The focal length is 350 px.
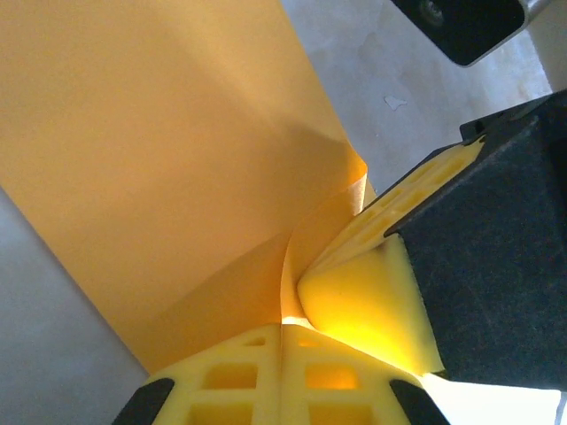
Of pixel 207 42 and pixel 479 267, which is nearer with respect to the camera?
pixel 479 267

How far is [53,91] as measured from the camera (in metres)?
0.07

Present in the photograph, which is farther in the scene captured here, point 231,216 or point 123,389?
point 231,216

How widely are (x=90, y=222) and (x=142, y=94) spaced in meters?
0.03

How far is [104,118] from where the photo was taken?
0.262 ft

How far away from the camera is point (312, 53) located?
0.12 meters

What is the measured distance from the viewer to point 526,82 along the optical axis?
0.869 feet

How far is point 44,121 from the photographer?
73mm

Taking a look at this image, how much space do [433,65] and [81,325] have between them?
0.19 m

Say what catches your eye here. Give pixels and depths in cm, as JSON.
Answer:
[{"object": "sheet", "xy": [178, 133], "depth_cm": 9.0}]

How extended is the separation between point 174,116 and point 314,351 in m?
0.07

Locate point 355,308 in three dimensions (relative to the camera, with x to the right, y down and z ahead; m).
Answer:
(0.020, 0.023, 0.087)

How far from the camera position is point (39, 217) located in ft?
0.23

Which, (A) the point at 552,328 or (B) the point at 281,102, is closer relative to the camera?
(A) the point at 552,328

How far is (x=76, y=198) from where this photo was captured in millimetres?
74

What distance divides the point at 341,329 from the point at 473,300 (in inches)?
1.34

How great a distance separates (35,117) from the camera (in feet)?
0.24

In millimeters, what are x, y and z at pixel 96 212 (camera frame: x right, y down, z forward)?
(-40, -1, 76)
